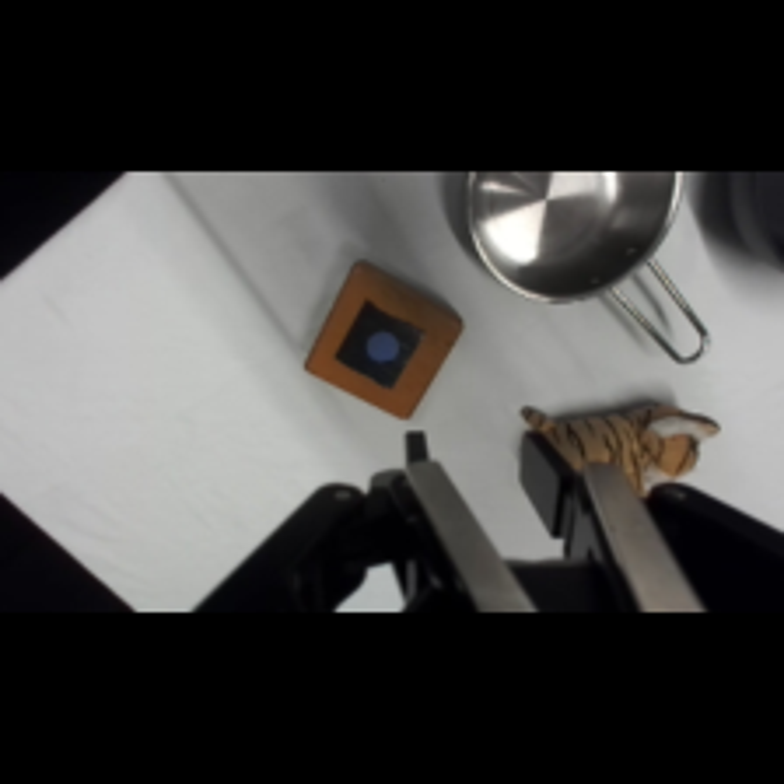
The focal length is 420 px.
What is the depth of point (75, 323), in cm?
33.9
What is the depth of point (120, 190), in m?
0.306
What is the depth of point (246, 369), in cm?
35.1
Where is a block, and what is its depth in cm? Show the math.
Position in the image: (383, 341)
Endpoints: (330, 313), (439, 368)
Apparent size = √((439 − 330)² + (368 − 313)²) = 122 px
Actual size ≈ 8.8 cm
Depth = focal length × actual size / apparent size = 420 × 8.8 / 122 = 30.3 cm
